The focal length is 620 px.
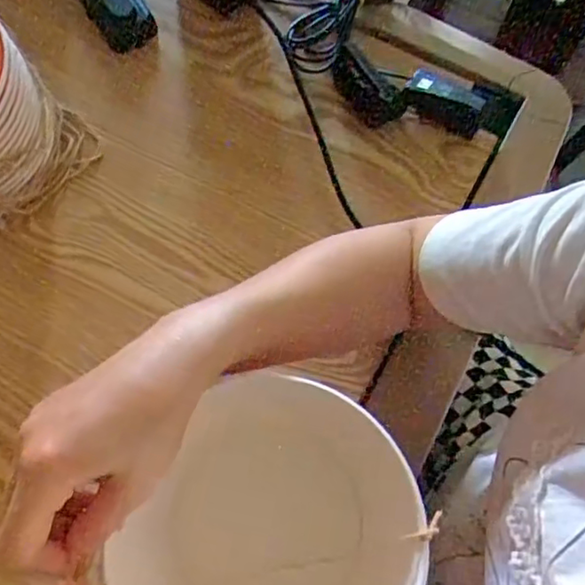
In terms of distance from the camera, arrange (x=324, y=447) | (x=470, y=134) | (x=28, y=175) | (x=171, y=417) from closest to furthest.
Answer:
1. (x=171, y=417)
2. (x=324, y=447)
3. (x=28, y=175)
4. (x=470, y=134)

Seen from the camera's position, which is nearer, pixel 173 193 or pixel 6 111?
pixel 6 111

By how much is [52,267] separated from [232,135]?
194mm

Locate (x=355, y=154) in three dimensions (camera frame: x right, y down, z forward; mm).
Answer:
(57, -124, 551)

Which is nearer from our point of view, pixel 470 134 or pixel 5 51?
pixel 5 51

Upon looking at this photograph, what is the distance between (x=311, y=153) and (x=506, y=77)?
0.671 ft

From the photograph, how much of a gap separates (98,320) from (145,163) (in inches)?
5.79

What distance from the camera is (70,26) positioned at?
1.931 ft

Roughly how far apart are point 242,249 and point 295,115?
139 mm

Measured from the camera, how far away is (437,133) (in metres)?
0.543

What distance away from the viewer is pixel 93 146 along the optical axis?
1.782ft

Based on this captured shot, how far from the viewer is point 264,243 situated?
515mm

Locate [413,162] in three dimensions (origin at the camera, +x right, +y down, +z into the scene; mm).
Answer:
(108, -116, 548)

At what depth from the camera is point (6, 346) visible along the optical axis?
1.597 feet

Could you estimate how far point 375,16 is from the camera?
58.1cm

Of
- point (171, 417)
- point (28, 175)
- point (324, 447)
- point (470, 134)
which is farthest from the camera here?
point (470, 134)

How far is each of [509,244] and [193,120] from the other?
32.2 centimetres

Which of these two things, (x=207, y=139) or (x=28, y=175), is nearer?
(x=28, y=175)

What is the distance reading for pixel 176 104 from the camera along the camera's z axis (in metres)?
0.557

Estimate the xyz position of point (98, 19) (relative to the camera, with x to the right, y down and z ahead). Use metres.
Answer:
(-0.188, -0.265, 0.582)

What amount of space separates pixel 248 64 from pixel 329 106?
8.9cm

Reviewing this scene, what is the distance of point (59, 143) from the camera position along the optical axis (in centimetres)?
53.6

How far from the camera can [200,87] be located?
22.40 inches
